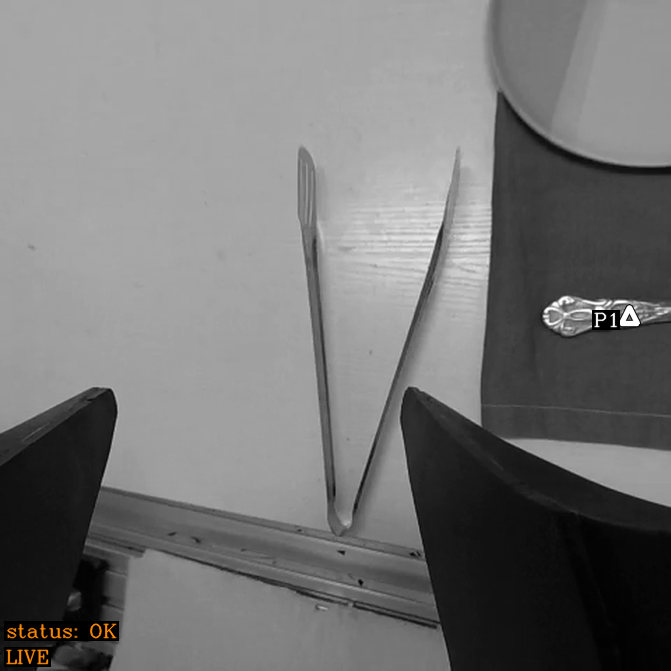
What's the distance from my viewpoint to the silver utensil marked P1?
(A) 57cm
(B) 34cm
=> B
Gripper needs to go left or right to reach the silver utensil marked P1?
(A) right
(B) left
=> A
